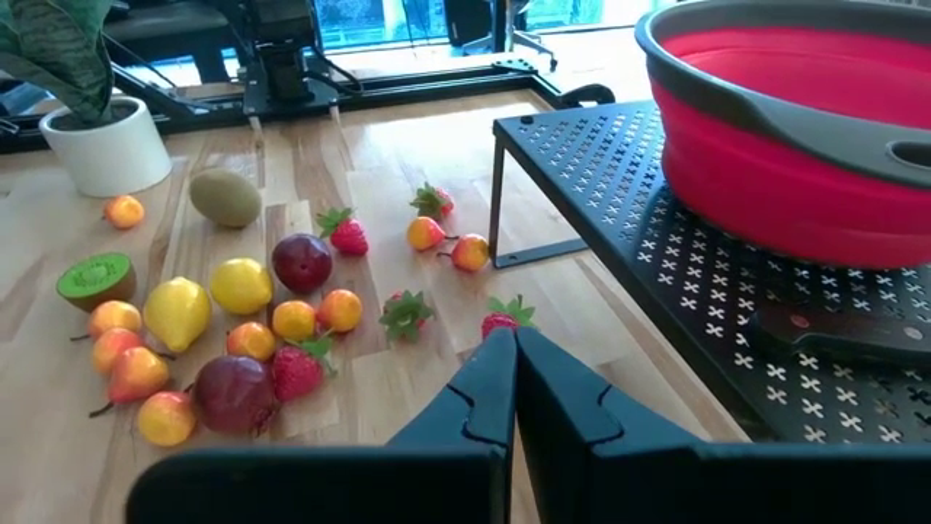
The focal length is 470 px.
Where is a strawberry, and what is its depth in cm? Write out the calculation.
Position in the image: (344, 230)
Endpoints: (334, 208), (349, 254)
Apparent span = √((349 - 334)² + (254 - 208)²) = 48 px
Actual span ≈ 4.5 cm
Distance = focal length × actual span / apparent span = 470 × 4.5 / 48 = 44.1 cm
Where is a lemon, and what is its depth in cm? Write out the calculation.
Position in the image: (240, 281)
Endpoints: (210, 286), (272, 286)
Apparent span = 272 - 210 = 62 px
Actual span ≈ 4.7 cm
Distance = focal length × actual span / apparent span = 470 × 4.7 / 62 = 35.6 cm
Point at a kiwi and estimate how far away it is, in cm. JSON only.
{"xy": [98, 281], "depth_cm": 35.7}
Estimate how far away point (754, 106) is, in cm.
16.0
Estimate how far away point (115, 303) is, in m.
0.345
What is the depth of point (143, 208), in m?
0.468
